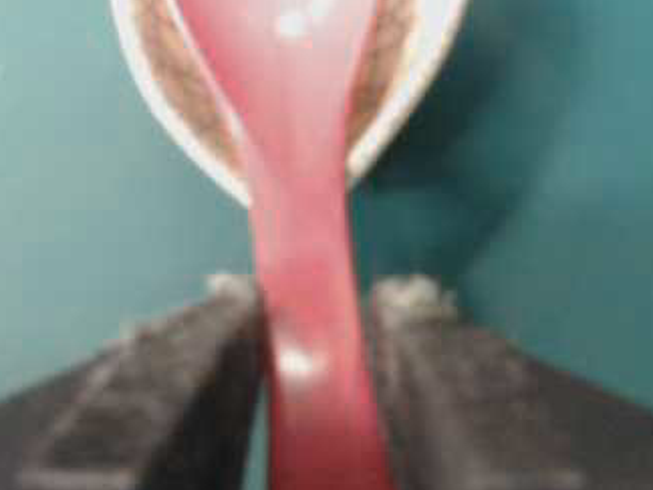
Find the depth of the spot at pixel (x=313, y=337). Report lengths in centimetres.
15.3 centimetres
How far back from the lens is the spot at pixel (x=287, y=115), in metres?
0.171 metres
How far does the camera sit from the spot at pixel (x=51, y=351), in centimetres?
22.4 centimetres
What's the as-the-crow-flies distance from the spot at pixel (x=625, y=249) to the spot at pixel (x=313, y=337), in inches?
3.1 inches
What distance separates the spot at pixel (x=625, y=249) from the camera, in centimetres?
21.3 centimetres
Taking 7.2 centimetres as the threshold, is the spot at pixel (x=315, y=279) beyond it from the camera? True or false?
true
